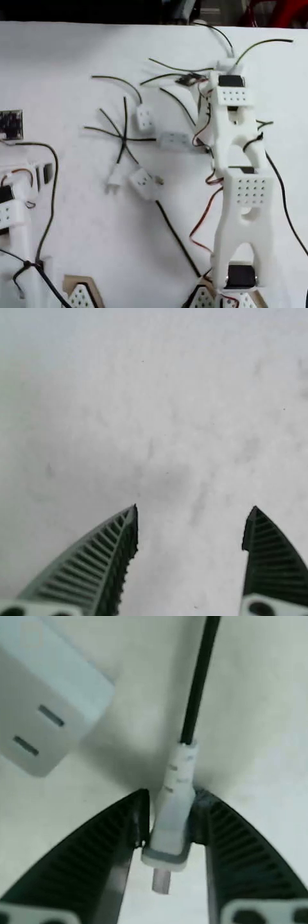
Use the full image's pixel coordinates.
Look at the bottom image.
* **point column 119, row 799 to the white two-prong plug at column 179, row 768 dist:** 3 cm.
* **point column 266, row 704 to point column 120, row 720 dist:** 4 cm.
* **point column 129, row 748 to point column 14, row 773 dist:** 4 cm.
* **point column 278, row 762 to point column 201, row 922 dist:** 9 cm.
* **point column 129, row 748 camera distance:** 11 cm.
